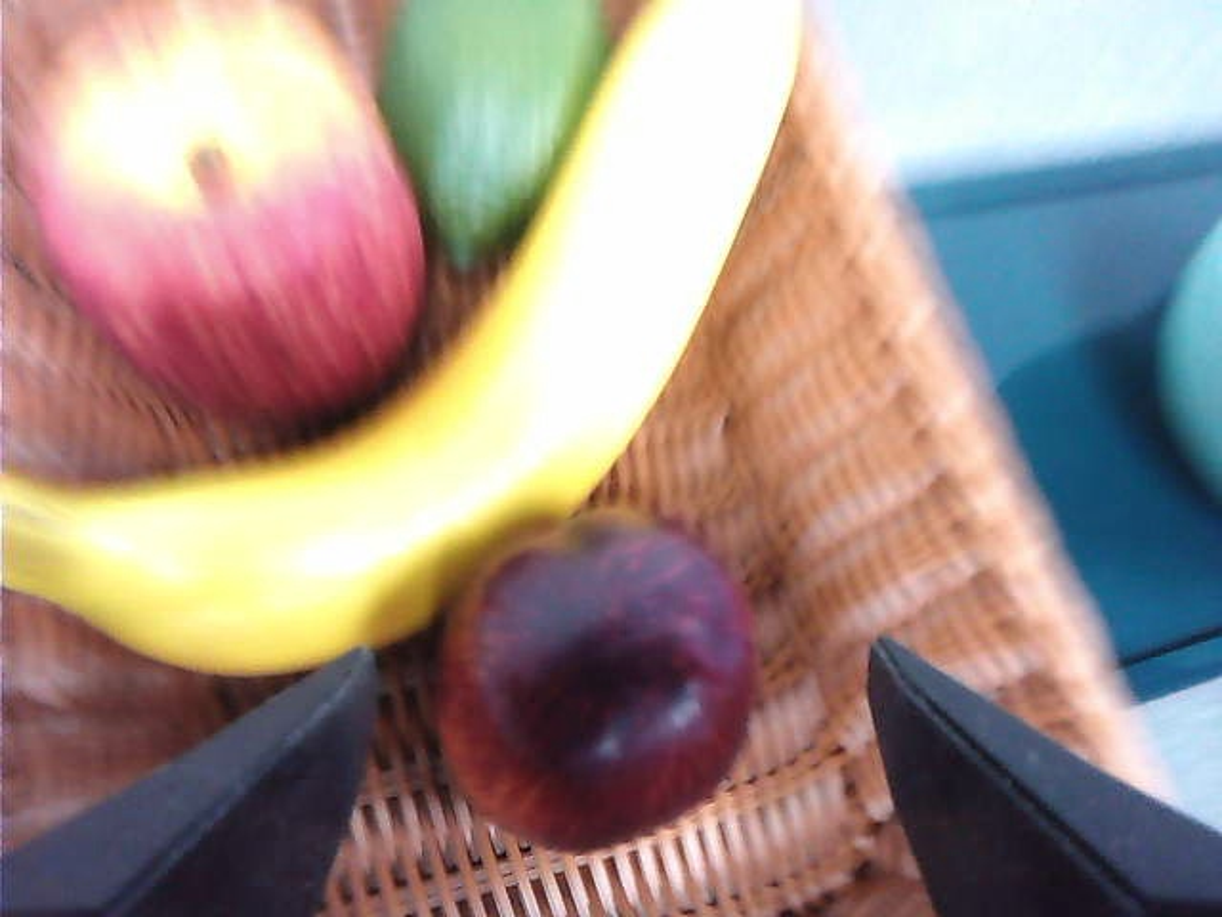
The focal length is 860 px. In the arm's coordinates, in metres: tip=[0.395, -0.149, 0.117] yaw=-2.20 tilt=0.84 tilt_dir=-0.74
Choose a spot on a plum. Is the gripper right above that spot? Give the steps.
Plum: pixel (594, 677)
Going straight down, the gripper lands at: (617, 697)
Offset right in the image ≈ -0.005 m
Offset up in the image ≈ 0.003 m
Image right, in the arm's axes = (cos(yaw), sin(yaw)) = (cos(-2.20), sin(-2.20)) = (-0.589, -0.808)
Image up, in the arm's axes = (-sin(yaw), cos(yaw)) = (0.808, -0.589)
Move = offset right * image right + offset up * image up = -0.005 * (-0.589, -0.808) + 0.003 * (0.808, -0.589) = (0.005, 0.002) m
Goal = tip + move = (0.395, -0.149) + (0.005, 0.002) = (0.400, -0.147) m
Distance to move = sqrt(0.005^2 + 0.002^2) = 0.005 m
Lined up (within 0.02 m)? 0.005 < 0.02, so yes
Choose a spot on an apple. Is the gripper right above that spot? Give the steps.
Apple: pixel (218, 211)
Going straight down, the gripper lands at: (617, 697)
Offset right in the image ≈ -0.075 m
Offset up in the image ≈ 0.084 m
Image right, in the arm's axes = (cos(yaw), sin(yaw)) = (cos(-2.20), sin(-2.20)) = (-0.589, -0.808)
Image up, in the arm's axes = (-sin(yaw), cos(yaw)) = (0.808, -0.589)
Move = offset right * image right + offset up * image up = -0.075 * (-0.589, -0.808) + 0.084 * (0.808, -0.589) = (0.112, 0.011) m
Goal = tip + move = (0.395, -0.149) + (0.112, 0.011) = (0.507, -0.138) m
Distance to move = sqrt(0.112^2 + 0.011^2) = 0.113 m
Lined up (within 0.02 m)? 0.113 >= 0.02, so no
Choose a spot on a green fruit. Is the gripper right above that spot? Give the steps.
Green fruit: pixel (487, 104)
Going straight down, the gripper lands at: (617, 697)
Offset right in the image ≈ -0.029 m
Offset up in the image ≈ 0.133 m
Image right, in the arm's axes = (cos(yaw), sin(yaw)) = (cos(-2.20), sin(-2.20)) = (-0.589, -0.808)
Image up, in the arm's axes = (-sin(yaw), cos(yaw)) = (0.808, -0.589)
Move = offset right * image right + offset up * image up = -0.029 * (-0.589, -0.808) + 0.133 * (0.808, -0.589) = (0.125, -0.055) m
Goal = tip + move = (0.395, -0.149) + (0.125, -0.055) = (0.520, -0.204) m
Distance to move = sqrt(0.125^2 + (-0.055)^2) = 0.137 m
Lined up (within 0.02 m)? 0.137 >= 0.02, so no
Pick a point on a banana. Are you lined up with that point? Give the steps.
Banana: pixel (516, 362)
Going straight down, the gripper lands at: (617, 697)
Offset right in the image ≈ -0.020 m
Offset up in the image ≈ 0.072 m
Image right, in the arm's axes = (cos(yaw), sin(yaw)) = (cos(-2.20), sin(-2.20)) = (-0.589, -0.808)
Image up, in the arm's axes = (-sin(yaw), cos(yaw)) = (0.808, -0.589)
Move = offset right * image right + offset up * image up = -0.020 * (-0.589, -0.808) + 0.072 * (0.808, -0.589) = (0.070, -0.026) m
Goal = tip + move = (0.395, -0.149) + (0.070, -0.026) = (0.465, -0.175) m
Distance to move = sqrt(0.070^2 + (-0.026)^2) = 0.075 m
Lined up (within 0.02 m)? 0.075 >= 0.02, so no
